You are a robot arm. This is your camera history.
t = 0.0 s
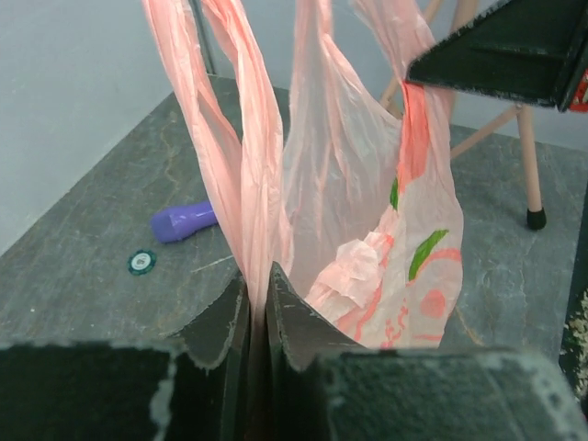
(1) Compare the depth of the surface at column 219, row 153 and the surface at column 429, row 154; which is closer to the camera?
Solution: surface at column 219, row 153
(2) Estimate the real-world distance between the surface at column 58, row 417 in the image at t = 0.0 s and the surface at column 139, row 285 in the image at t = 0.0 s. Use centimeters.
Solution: 51.8
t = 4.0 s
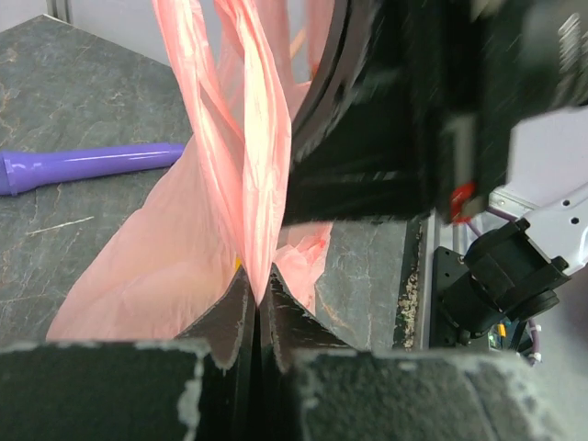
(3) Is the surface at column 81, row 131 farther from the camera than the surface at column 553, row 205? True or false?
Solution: True.
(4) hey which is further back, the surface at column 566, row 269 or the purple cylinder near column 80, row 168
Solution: purple cylinder near column 80, row 168
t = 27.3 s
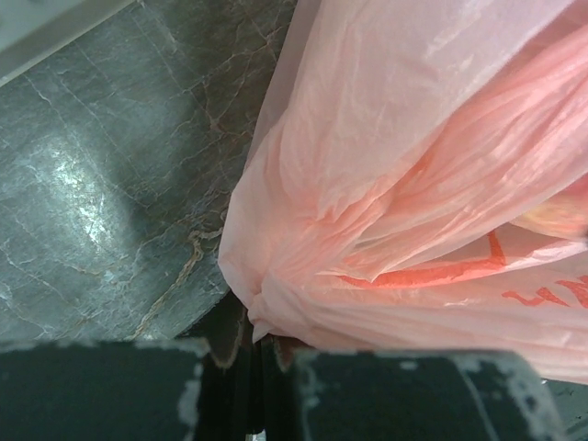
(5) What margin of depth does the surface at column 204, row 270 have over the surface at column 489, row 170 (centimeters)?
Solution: 3.3
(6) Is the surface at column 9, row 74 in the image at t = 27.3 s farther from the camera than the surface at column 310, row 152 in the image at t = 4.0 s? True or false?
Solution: False.
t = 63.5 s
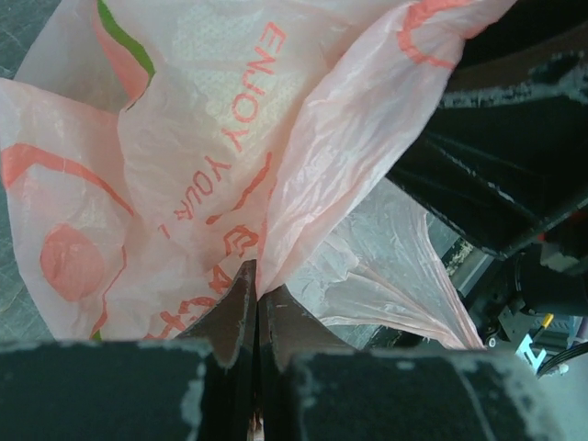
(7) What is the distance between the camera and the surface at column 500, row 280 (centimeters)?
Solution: 36.2
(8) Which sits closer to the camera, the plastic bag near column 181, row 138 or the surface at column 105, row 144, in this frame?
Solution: plastic bag near column 181, row 138
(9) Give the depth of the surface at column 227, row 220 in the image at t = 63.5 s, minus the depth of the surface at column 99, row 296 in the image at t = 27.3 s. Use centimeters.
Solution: -2.1
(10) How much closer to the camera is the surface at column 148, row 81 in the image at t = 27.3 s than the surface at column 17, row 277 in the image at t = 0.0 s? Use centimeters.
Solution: 40.1
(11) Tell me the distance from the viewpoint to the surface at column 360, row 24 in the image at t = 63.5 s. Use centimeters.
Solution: 11.0
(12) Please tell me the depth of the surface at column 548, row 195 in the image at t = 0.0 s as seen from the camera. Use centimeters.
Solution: 54.0
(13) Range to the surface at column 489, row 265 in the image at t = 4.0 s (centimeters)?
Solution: 41.6
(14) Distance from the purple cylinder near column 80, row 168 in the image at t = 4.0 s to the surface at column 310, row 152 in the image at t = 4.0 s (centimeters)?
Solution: 38.0
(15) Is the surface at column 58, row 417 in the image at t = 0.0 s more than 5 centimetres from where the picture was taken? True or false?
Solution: False.
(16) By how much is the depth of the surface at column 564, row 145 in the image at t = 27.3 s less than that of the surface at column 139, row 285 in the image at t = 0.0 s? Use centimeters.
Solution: 39.4
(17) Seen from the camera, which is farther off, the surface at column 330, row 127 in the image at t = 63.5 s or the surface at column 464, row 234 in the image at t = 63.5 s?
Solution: surface at column 464, row 234 in the image at t = 63.5 s
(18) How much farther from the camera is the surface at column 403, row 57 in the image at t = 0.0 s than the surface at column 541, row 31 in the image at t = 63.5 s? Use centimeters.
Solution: 12.2
